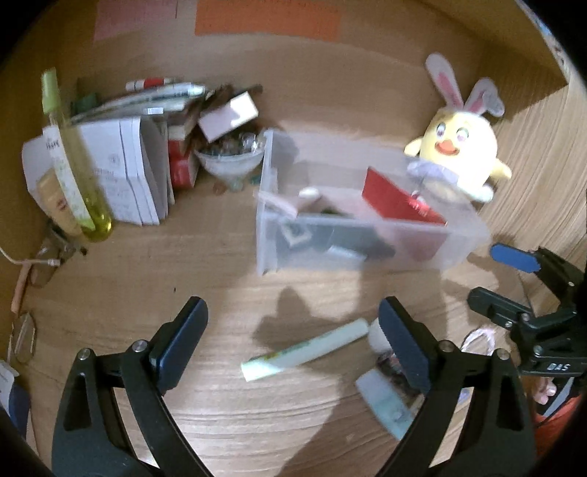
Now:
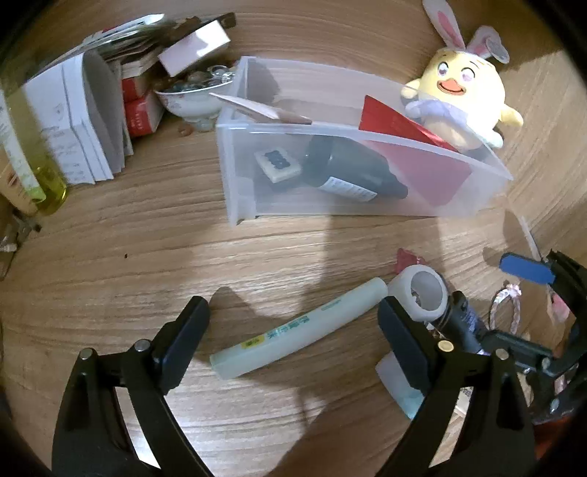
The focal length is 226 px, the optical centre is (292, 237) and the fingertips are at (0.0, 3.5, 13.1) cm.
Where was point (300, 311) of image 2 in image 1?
[304, 338]
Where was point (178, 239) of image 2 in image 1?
[217, 282]
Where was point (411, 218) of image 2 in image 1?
[398, 271]
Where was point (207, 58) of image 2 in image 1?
[239, 126]
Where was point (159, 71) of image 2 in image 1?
[198, 132]
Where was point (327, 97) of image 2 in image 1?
[337, 164]
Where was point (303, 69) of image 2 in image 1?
[318, 142]
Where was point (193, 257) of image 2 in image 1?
[228, 296]
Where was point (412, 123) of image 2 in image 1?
[403, 194]
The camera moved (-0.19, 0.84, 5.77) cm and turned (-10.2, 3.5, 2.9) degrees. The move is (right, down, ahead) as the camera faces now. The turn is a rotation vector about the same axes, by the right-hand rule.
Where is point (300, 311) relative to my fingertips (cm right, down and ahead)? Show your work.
Match in image 1: (304, 338)
Lens distortion: too large to triangulate
Estimated depth ~ 12.7 cm
Right of the camera ~ 0.4 cm
Down from the camera ~ 4.3 cm
From the fingertips = (right, down, depth) - fingertips = (0.4, 4.3, 12.7) - (0.0, 3.5, 13.1) = (0.4, 0.8, -0.4) cm
Between the fingers? yes
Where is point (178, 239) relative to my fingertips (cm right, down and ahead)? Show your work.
Match in image 1: (217, 282)
Lens distortion: too large to triangulate
Estimated depth ~ 14.2 cm
Right of the camera ~ -7.9 cm
Down from the camera ~ 0.2 cm
From the fingertips = (right, down, depth) - fingertips = (-7.9, 0.2, 14.2) - (0.0, 3.5, 13.1) = (-7.9, -3.3, 1.1) cm
Between the fingers? no
